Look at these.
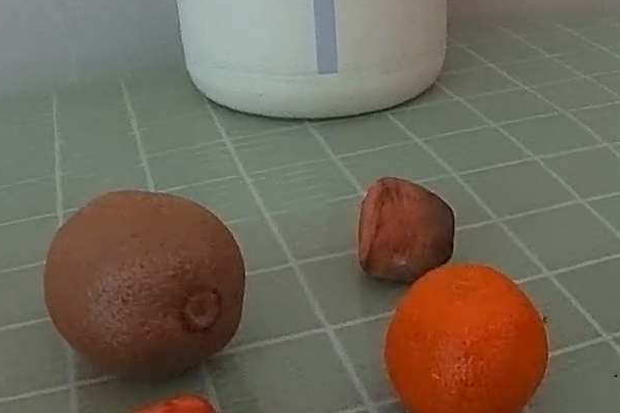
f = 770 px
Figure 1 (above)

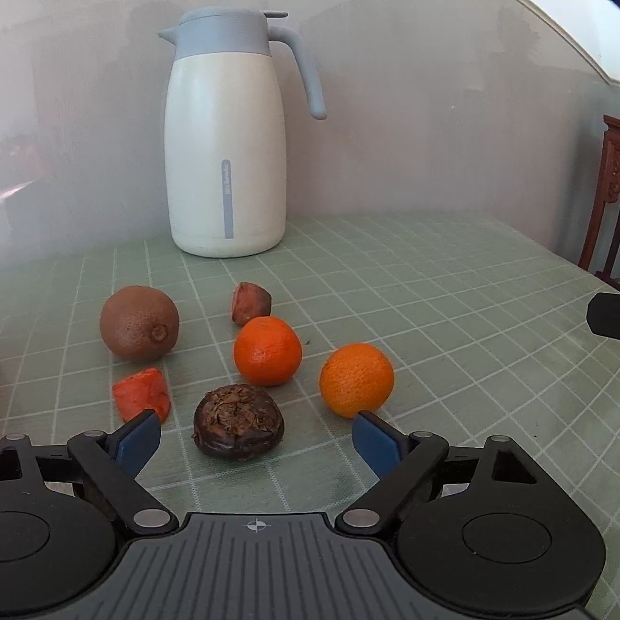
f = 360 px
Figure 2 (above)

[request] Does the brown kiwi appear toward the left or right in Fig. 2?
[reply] left
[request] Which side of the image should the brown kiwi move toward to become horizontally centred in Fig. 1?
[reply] right
